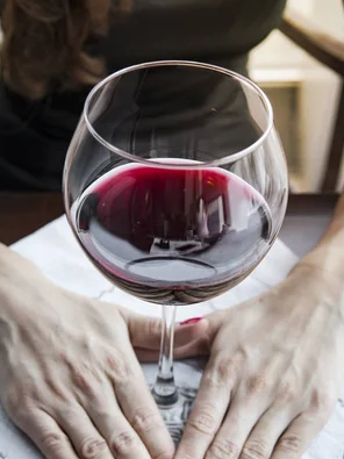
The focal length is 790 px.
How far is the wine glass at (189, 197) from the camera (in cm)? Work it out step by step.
Edges: (175, 62), (175, 304)
Real size ≈ 14.1 cm
Size in pixels = 304 - 62 = 242 px
Depth = focal length · real size / size in pixels = 790 · 14.1 / 242 = 46.0 cm
